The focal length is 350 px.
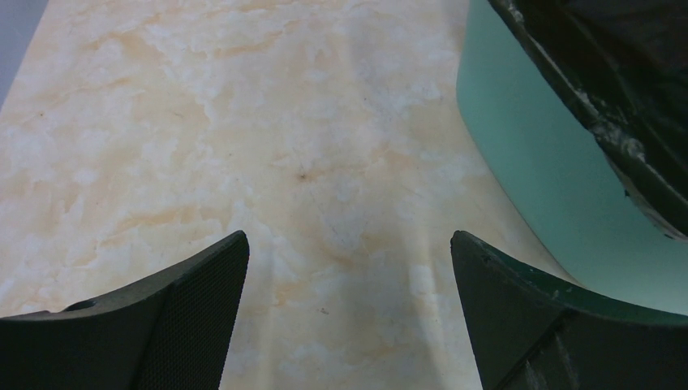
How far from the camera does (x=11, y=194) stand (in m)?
0.237

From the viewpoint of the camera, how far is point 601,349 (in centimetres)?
6.0

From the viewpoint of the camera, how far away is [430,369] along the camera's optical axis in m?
0.169

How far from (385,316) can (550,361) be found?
0.366 feet

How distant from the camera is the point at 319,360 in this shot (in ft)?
0.574

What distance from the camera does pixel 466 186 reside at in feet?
0.686

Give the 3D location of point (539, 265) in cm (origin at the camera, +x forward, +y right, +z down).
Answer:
(18.5, 10.1, 3.7)

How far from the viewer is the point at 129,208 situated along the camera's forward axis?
22.4cm

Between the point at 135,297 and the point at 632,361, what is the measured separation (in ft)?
0.316

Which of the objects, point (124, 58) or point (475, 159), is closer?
point (475, 159)

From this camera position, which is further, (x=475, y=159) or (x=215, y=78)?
(x=215, y=78)

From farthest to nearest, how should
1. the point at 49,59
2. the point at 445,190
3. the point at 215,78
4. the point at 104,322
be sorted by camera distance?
the point at 49,59 → the point at 215,78 → the point at 445,190 → the point at 104,322

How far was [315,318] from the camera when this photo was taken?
184 millimetres

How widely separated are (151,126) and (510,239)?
25.1 cm

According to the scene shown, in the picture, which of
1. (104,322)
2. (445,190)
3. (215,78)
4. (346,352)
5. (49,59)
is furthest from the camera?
(49,59)

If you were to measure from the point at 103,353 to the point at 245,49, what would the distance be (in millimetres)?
263

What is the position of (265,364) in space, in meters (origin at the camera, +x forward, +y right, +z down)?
(0.176, -0.043, 0.086)

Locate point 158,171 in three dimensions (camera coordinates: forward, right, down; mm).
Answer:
(234, -128, -16)

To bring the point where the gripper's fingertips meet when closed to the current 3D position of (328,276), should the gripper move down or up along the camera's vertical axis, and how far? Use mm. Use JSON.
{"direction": "down", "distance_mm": 25}

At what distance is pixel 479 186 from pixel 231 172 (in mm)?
156

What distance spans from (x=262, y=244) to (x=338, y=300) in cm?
5.6

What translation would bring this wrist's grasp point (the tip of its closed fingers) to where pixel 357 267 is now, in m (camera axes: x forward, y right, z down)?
(0.045, 0.004, 0.021)

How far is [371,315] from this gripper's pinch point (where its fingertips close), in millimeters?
55

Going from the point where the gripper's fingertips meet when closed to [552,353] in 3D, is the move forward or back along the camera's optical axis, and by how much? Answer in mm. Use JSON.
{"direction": "back", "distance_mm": 74}

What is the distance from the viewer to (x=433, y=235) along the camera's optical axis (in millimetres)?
198

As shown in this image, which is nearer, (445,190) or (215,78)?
(445,190)

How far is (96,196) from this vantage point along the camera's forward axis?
0.230 meters
